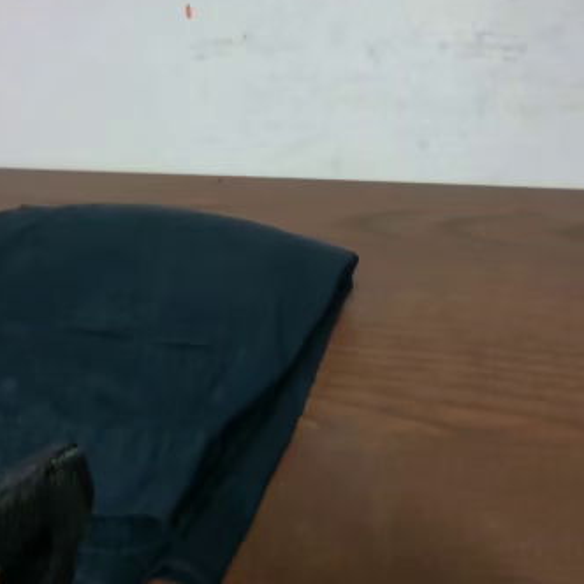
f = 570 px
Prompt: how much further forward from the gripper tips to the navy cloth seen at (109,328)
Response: 19.7 centimetres

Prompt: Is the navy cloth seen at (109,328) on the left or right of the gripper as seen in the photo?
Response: left

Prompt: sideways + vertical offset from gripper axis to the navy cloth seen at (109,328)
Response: left by 14.0 centimetres; down by 9.6 centimetres

